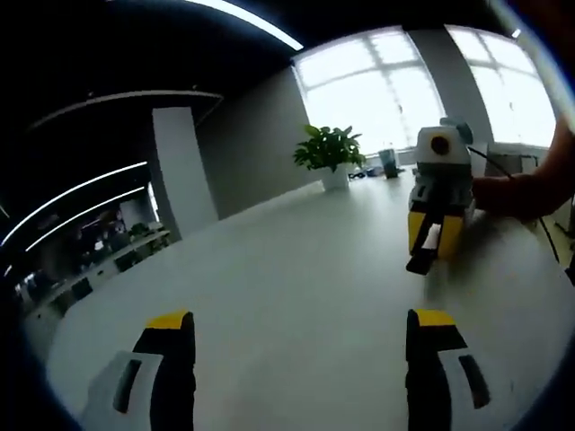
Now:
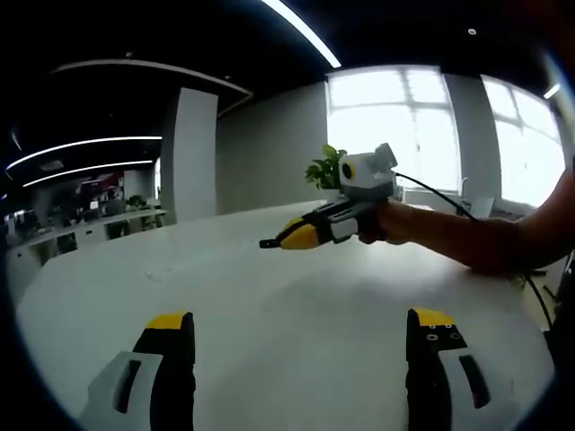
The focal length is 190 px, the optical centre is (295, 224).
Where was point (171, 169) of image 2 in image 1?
[163, 189]
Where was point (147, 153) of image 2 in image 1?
[137, 180]
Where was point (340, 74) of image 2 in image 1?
[305, 54]
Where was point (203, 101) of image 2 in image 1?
[177, 116]
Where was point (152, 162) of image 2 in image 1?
[144, 188]
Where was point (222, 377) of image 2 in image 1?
[237, 384]
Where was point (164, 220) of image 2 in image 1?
[170, 239]
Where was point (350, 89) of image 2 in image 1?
[319, 67]
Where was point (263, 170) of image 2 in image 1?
[253, 166]
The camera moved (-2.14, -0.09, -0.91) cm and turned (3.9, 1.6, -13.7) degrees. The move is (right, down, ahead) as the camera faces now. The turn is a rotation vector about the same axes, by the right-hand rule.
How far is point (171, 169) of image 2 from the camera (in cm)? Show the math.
In image 1: (163, 189)
Lens distortion: too large to triangulate
Depth by eye ≈ 187.3 cm
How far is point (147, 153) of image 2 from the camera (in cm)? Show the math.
In image 1: (137, 180)
Lens distortion: too large to triangulate
Depth by eye ≈ 401.5 cm
